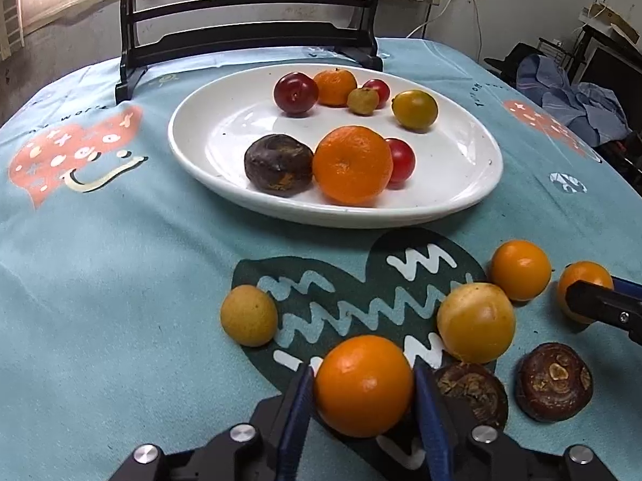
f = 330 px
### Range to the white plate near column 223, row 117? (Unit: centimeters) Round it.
24 centimeters from the camera.

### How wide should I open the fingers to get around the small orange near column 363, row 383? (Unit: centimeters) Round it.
Somewhere near 4 centimeters.

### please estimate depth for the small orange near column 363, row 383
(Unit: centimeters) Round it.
About 11 centimeters.

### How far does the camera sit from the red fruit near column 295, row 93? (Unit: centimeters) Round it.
It's about 24 centimeters away.

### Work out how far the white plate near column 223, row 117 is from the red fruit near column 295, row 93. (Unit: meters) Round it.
Around 0.07 meters.

